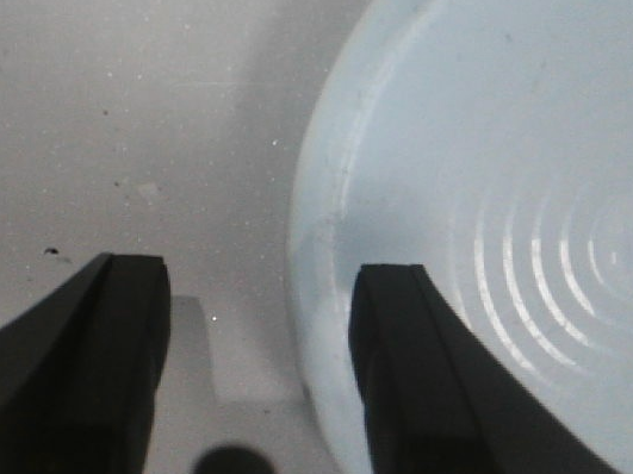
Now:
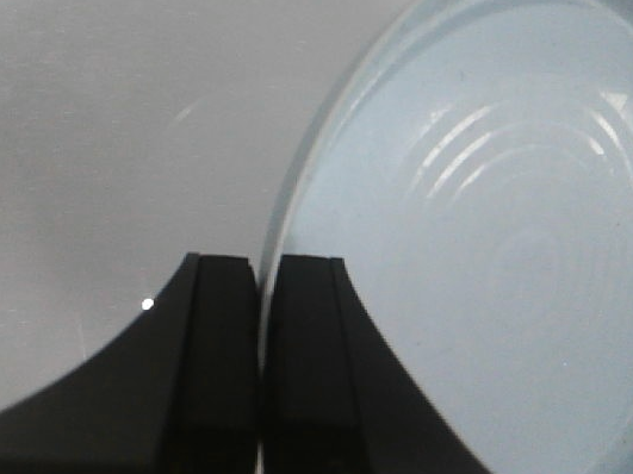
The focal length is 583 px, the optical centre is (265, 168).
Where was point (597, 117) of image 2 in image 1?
out of view
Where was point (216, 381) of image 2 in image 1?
on the gripper
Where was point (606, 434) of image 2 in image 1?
out of view
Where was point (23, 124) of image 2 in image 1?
out of view
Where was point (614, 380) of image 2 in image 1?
out of view
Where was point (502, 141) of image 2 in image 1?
out of view
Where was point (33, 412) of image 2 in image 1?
on the gripper
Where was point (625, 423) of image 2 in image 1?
out of view
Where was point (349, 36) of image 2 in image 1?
out of view
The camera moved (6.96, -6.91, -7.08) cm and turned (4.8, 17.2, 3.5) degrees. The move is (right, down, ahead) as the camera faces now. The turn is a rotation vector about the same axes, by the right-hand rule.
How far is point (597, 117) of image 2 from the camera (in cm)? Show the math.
Match in image 1: out of view, so can't triangulate
Depth by eye: about 16.3 cm
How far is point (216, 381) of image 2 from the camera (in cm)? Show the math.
Match in image 1: it moves with the camera, so can't triangulate
Depth by eye: about 7.8 cm
